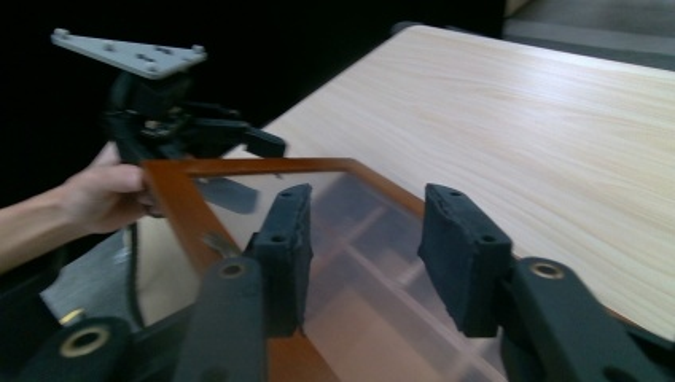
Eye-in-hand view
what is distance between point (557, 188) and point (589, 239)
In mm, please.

58 millimetres

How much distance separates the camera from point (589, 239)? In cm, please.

28.5 centimetres

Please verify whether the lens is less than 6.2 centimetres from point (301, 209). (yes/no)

no

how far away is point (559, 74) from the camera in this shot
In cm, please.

42.4 centimetres

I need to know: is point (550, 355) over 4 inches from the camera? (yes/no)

no

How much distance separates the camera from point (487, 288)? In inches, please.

2.9 inches

